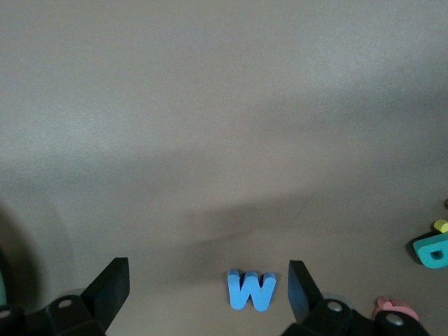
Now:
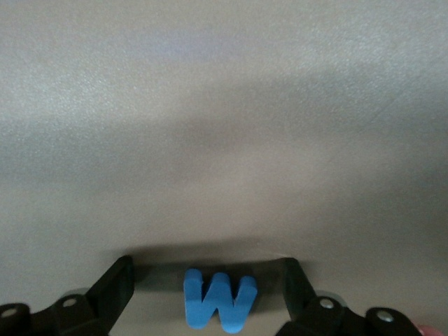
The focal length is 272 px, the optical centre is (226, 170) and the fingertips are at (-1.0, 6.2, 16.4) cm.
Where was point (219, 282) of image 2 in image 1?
[250, 277]
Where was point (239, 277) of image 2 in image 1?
[264, 272]
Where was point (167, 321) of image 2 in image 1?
[218, 304]
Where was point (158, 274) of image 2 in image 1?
[207, 272]
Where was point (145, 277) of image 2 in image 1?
[195, 274]
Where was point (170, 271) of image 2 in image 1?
[216, 270]
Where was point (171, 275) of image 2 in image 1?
[217, 273]
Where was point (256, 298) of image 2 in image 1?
[276, 286]
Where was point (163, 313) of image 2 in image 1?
[214, 298]
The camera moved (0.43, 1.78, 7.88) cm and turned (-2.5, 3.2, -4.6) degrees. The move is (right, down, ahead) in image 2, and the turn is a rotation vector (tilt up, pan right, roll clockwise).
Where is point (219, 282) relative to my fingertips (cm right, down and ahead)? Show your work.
In image 1: (250, 277)
Lens distortion: small
Corrected for the turn = (250, 277) rotated by (2.5, -3.2, 4.6) degrees = (226, 264)
Disparity in y = 264 − 282 = -18 px
Pixels from centre = 264 − 170 = 94 px
Depth = (focal length × move down − pixels from centre × move ahead) / disparity = (272 × 1.78 − 94 × 7.88) / (-18) = (484.16 − 740.72) / (-18) = -256.56 / (-18) = 14.3 cm
Right of the camera = (x − centre x) × depth / focal length = (219 − 226) × 14.3 / 272 = -0.4 cm
Down from the camera = (y − centre y) × depth / focal length = (282 − 170) × 14.3 / 272 = 5.9 cm
Offset = (right, down, depth) − fingertips = (-0.4, 5.9, 14.3) − (-1.0, 6.2, 16.4) = (0.6, -0.3, -2.1) cm
Between the fingers? yes
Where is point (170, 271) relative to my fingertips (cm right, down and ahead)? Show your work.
In image 1: (216, 270)
Lens distortion: small
Corrected for the turn = (216, 270) rotated by (2.5, -3.2, 4.6) degrees = (194, 255)
Disparity in x = 194 − 170 = 24 px
Pixels from centre = 194 − 226 = -32 px
Depth = (focal length × move right − pixels from centre × move ahead) / disparity = (272 × 0.43 − (-32) × 7.88) / 24 = (116.96 − (-252.16)) / 24 = 369.12 / 24 = 15.4 cm
Right of the camera = (x − centre x) × depth / focal length = (170 − 226) × 15.4 / 272 = -3.2 cm
Down from the camera = (y − centre y) × depth / focal length = (271 − 170) × 15.4 / 272 = 5.7 cm
Offset = (right, down, depth) − fingertips = (-3.2, 5.7, 15.4) − (-1.0, 6.2, 16.4) = (-2.2, -0.5, -1.0) cm
Between the fingers? maybe
